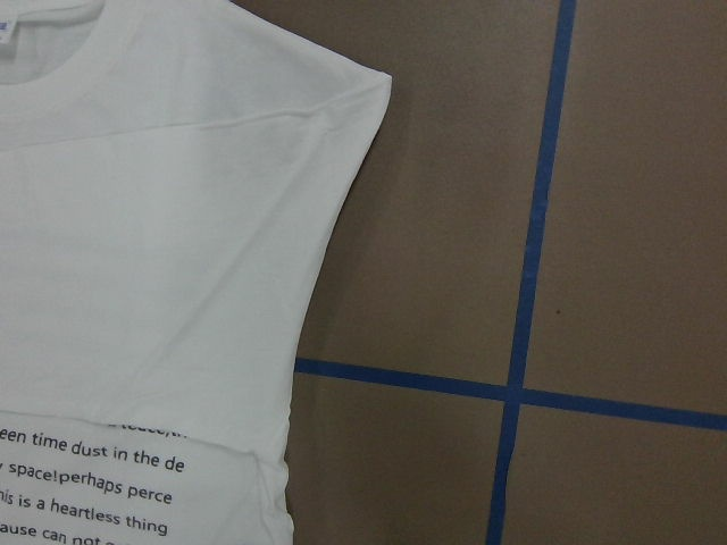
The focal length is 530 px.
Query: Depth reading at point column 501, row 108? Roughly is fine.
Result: 339 millimeters
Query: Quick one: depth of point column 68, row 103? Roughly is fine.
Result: 360 millimeters
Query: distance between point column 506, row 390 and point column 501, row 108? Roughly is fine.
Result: 182 millimeters
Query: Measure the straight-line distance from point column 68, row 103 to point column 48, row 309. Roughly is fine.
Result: 142 millimeters
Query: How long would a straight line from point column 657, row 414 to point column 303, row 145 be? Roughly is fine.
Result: 287 millimeters
